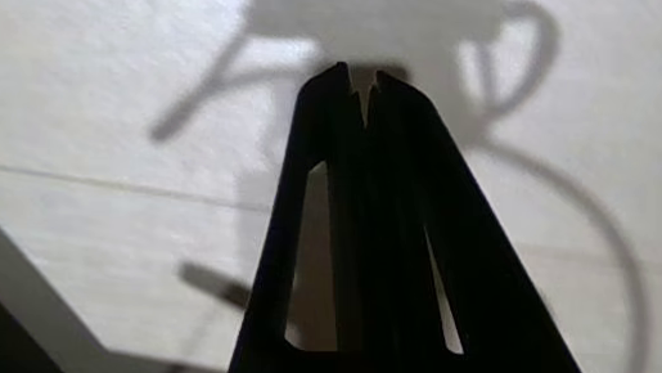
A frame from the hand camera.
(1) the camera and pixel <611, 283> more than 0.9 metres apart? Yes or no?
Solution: no
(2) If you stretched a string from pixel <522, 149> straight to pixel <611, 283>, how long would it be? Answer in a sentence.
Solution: The distance from pixel <522, 149> to pixel <611, 283> is 0.095 metres.
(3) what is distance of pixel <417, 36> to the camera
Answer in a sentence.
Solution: The distance between the lens and pixel <417, 36> is 0.425 metres.
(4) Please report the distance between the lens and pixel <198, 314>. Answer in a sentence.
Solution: The z-distance from the camera to pixel <198, 314> is 0.492 metres.
